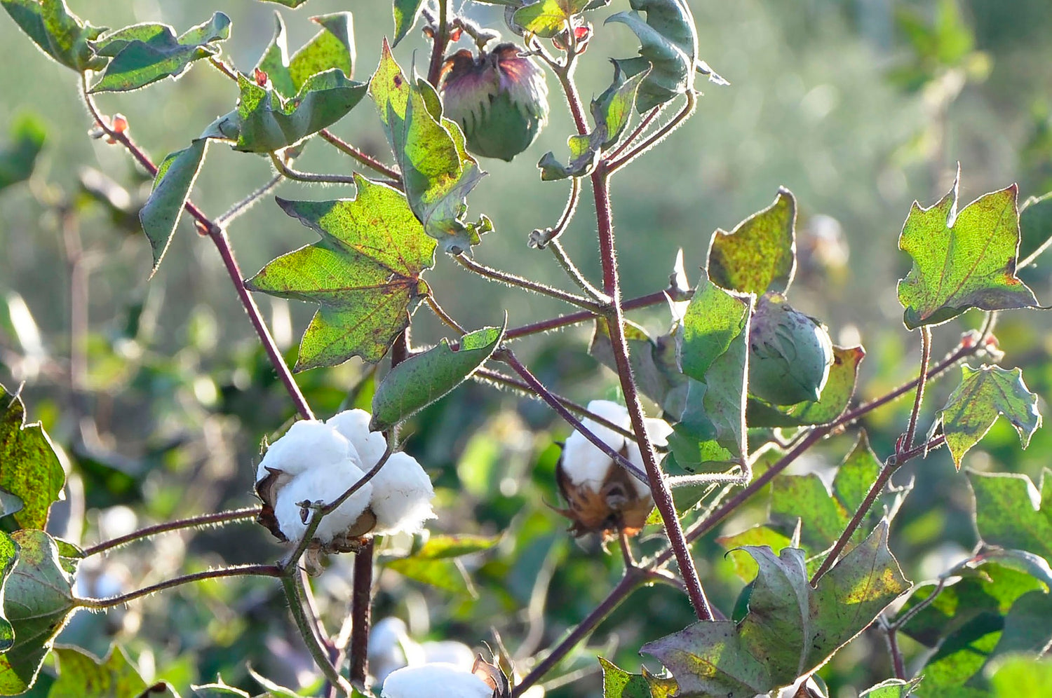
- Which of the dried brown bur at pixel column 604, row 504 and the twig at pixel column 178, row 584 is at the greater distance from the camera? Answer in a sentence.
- The dried brown bur is the farther one.
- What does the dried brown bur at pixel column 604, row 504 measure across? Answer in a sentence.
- It's about 3.8 cm across.
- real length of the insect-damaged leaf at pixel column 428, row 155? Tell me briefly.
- Probably 7.5 cm.
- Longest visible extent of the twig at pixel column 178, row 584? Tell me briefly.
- Best guess, 7.4 cm.
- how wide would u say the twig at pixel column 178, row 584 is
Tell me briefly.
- Around 0.3 cm, I'd say.
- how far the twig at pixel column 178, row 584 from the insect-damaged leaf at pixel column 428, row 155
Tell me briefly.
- Roughly 17.7 cm in a straight line.
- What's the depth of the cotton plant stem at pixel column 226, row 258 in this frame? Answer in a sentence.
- I'd estimate 63.5 cm.
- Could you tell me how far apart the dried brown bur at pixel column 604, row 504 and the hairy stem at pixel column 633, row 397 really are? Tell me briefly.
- Just about 13.0 cm.
